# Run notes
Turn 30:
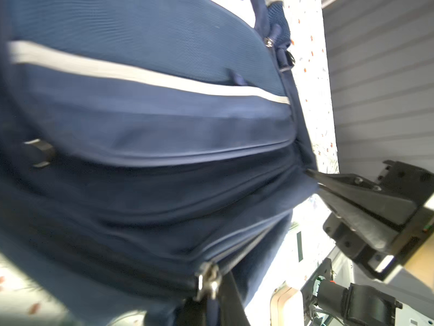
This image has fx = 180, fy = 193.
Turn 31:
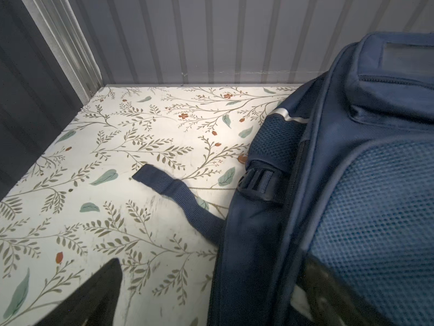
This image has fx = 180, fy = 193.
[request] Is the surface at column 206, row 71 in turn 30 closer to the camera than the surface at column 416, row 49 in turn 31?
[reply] Yep.
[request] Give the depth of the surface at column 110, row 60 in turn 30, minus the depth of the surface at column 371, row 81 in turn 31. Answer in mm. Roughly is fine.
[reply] -63
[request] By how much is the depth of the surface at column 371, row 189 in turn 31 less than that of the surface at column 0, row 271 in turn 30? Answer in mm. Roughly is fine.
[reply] 37
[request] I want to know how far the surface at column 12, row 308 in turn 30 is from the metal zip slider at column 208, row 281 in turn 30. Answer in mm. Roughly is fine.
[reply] 182
